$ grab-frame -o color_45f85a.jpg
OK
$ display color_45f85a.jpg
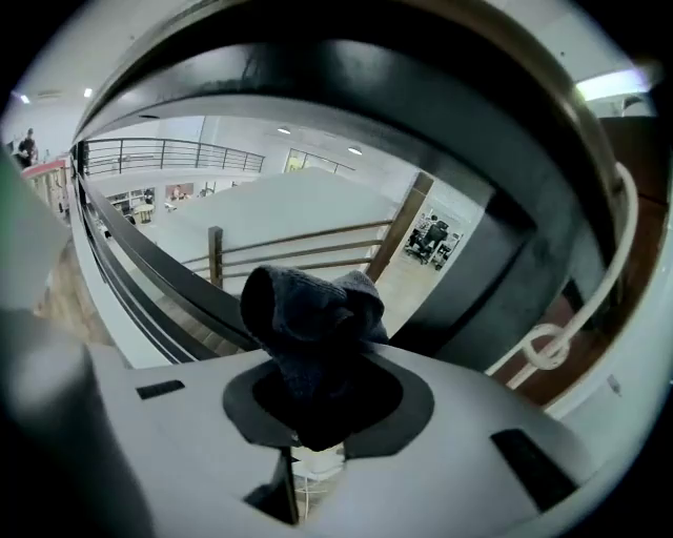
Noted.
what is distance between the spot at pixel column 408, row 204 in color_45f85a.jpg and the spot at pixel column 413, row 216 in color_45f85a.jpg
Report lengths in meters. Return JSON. {"result_m": 0.11}
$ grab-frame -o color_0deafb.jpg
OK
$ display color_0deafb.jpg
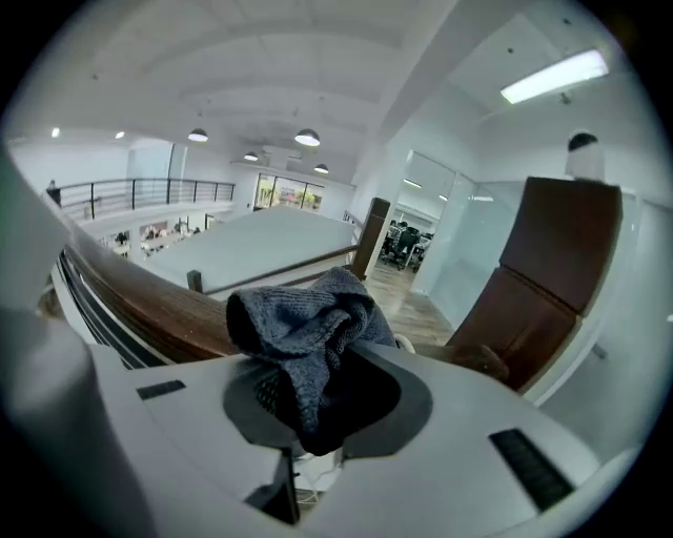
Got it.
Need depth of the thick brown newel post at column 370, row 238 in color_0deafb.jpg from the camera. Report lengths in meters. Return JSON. {"result_m": 1.49}
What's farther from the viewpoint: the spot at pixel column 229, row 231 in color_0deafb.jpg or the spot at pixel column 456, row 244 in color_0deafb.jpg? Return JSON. {"result": "spot at pixel column 456, row 244 in color_0deafb.jpg"}
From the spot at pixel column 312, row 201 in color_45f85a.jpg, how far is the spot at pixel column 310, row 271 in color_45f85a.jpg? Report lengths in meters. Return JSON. {"result_m": 0.78}
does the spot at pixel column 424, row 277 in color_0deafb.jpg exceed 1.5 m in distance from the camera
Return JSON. {"result": true}
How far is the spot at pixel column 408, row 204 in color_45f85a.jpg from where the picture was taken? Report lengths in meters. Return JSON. {"result_m": 1.29}
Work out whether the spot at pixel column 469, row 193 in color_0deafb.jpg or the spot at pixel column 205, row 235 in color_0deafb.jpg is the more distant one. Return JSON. {"result": "spot at pixel column 469, row 193 in color_0deafb.jpg"}
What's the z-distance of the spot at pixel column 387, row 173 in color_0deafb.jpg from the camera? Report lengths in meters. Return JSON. {"result_m": 2.32}
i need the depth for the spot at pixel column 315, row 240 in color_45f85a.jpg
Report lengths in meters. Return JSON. {"result_m": 1.72}
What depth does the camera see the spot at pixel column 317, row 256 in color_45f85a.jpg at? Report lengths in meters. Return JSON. {"result_m": 1.77}
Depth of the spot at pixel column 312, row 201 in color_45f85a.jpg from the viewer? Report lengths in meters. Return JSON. {"result_m": 1.59}
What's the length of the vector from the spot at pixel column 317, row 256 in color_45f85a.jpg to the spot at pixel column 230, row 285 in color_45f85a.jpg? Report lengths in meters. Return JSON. {"result_m": 1.66}
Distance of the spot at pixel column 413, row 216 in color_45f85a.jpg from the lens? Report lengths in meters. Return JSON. {"result_m": 1.31}
